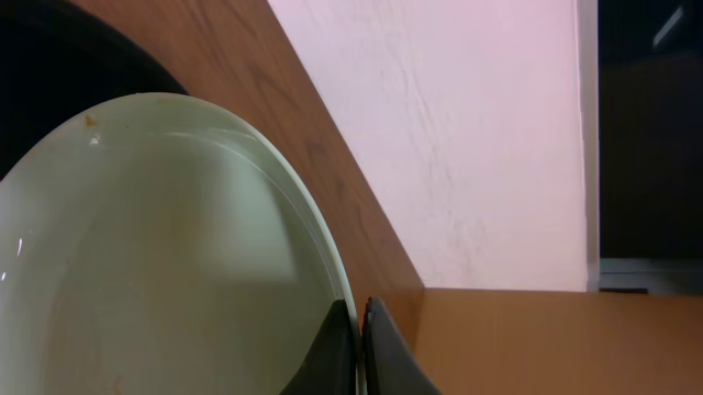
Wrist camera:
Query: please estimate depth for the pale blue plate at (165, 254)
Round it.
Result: Around 14 cm.
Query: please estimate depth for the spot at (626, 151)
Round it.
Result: Around 62 cm.
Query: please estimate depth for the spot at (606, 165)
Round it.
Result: Around 65 cm.
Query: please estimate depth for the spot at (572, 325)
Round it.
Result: Around 72 cm.
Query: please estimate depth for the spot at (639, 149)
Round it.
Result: Around 61 cm.
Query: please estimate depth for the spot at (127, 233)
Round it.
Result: Around 15 cm.
